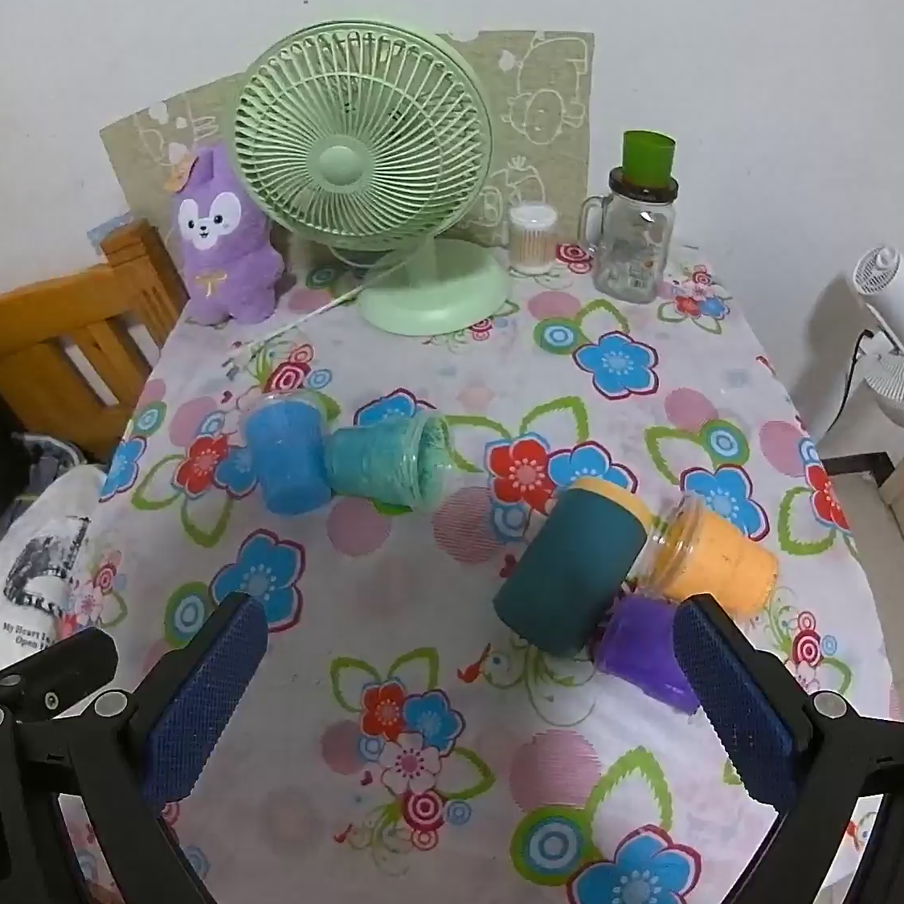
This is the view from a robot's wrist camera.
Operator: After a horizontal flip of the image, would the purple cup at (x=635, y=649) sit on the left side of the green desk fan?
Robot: yes
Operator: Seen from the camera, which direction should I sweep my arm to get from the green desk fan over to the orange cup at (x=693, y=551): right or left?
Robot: right
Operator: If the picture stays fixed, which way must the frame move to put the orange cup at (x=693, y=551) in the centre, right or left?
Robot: right
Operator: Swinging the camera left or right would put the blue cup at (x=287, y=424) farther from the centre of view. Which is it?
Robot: right
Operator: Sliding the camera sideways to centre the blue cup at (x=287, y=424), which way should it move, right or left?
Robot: left
